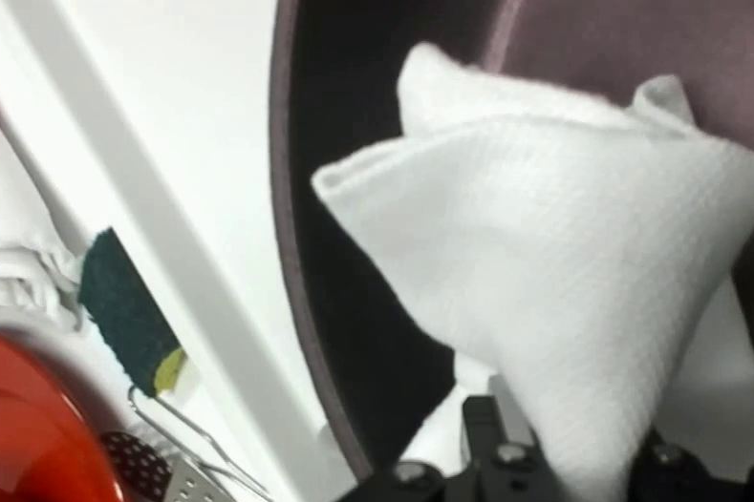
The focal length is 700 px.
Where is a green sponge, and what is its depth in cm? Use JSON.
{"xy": [140, 337], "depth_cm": 30.5}
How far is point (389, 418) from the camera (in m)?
0.188
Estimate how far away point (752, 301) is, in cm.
18.6
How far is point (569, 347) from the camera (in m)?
0.128
